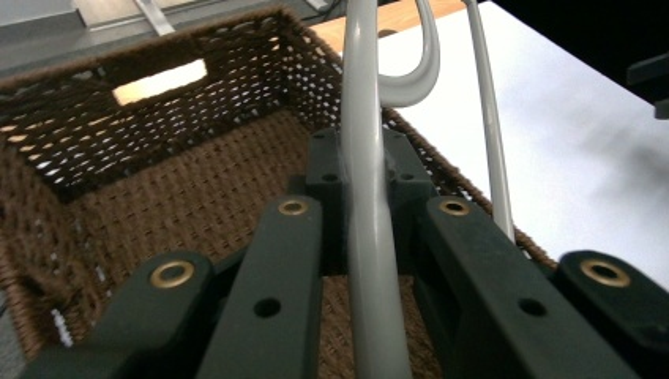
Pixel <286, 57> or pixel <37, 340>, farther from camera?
Looks like pixel <286, 57>.
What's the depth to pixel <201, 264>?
That's 3 inches.
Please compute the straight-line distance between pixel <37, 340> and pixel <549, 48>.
Roughly 30 inches.
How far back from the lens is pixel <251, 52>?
14 inches.
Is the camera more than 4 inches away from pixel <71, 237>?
Yes.
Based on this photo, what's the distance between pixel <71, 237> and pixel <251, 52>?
That's roughly 9 inches.
